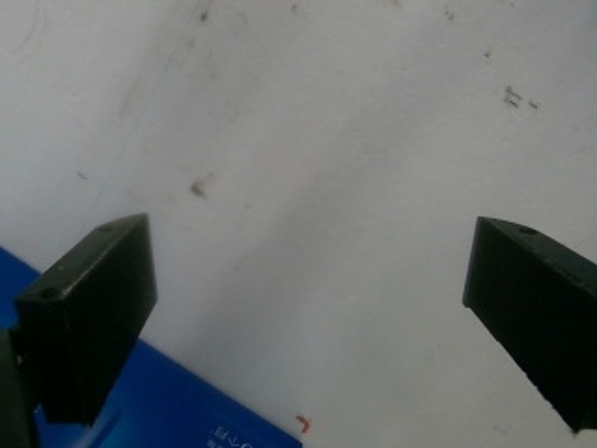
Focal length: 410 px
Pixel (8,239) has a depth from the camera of 7.7 inches.
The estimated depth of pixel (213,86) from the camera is 7.1 inches.
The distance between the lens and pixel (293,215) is 7.5 inches.
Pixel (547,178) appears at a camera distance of 7.3 inches.
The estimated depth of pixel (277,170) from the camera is 7.4 inches.
